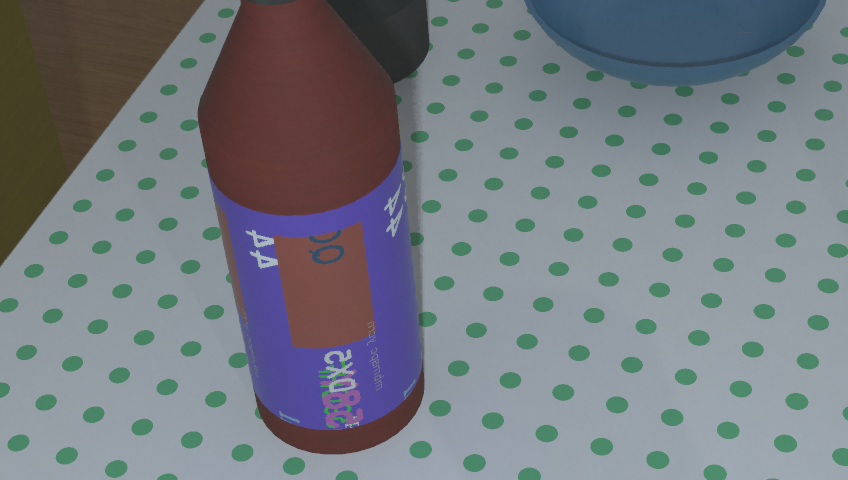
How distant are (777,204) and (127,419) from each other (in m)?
0.298

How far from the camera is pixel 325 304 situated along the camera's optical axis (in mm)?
590

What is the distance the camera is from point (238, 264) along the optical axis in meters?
0.593

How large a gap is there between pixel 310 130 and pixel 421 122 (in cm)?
25.3

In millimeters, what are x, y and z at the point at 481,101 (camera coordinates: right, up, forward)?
(28, 67, 801)

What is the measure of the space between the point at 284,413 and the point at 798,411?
0.658ft

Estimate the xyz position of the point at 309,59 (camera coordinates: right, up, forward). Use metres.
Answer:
(-0.037, 0.059, 0.537)

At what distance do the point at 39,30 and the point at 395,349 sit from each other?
1515mm

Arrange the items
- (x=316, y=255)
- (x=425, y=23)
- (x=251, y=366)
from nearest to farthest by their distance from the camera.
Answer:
(x=316, y=255) → (x=251, y=366) → (x=425, y=23)

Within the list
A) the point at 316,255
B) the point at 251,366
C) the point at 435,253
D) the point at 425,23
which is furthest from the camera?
the point at 425,23

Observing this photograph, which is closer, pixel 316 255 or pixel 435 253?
pixel 316 255

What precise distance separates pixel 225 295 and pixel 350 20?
6.01 inches

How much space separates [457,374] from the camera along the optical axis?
0.674 metres

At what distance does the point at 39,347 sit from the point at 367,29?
0.217 m

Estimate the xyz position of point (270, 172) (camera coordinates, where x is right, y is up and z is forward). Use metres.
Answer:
(-0.051, 0.022, 0.548)

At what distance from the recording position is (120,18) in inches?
80.41

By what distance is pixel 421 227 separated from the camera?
2.425 feet

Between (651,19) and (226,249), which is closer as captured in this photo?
(226,249)

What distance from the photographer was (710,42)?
0.816 m

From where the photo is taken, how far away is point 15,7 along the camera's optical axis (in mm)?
1140

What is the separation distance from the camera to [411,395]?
2.134 ft

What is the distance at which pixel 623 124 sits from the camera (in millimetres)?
781

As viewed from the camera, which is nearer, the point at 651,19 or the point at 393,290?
the point at 393,290
